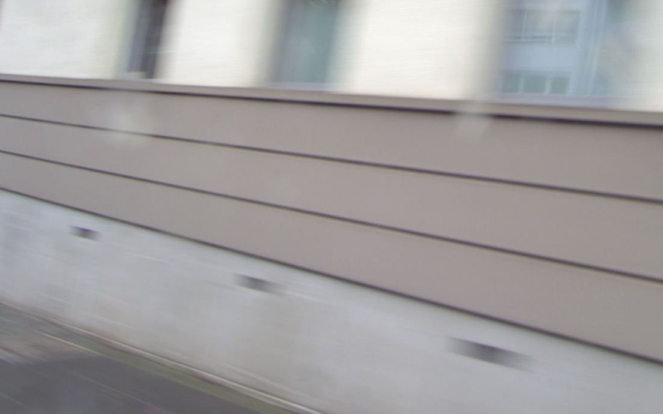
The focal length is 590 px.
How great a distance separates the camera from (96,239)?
640 centimetres

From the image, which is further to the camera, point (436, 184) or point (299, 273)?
point (299, 273)

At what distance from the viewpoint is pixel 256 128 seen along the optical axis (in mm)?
5141

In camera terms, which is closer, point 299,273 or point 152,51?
point 299,273

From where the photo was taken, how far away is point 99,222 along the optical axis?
642 cm

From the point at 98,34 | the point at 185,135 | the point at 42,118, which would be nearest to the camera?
the point at 185,135

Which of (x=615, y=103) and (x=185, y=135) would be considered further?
(x=185, y=135)

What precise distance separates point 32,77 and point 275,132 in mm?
3948

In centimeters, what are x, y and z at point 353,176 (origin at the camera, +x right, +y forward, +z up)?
(17, 446, 22)

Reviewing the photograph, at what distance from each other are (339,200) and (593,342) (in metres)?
2.09

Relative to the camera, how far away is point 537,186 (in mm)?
3582

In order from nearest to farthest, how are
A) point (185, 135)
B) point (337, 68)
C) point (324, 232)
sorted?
point (324, 232), point (337, 68), point (185, 135)

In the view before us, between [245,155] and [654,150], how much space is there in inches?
127

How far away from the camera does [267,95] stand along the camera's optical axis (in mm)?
5073

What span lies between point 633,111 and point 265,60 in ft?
11.0

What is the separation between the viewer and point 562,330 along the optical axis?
10.9 feet

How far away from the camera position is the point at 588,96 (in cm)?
378

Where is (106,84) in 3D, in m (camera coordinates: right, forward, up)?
(-2.28, 6.52, 1.20)

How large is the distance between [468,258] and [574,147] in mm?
942

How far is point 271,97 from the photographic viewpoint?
5.06 m

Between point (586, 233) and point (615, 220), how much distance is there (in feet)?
0.60

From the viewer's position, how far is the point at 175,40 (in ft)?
19.8

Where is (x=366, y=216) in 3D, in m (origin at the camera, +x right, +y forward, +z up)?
(0.27, 4.35, -0.07)
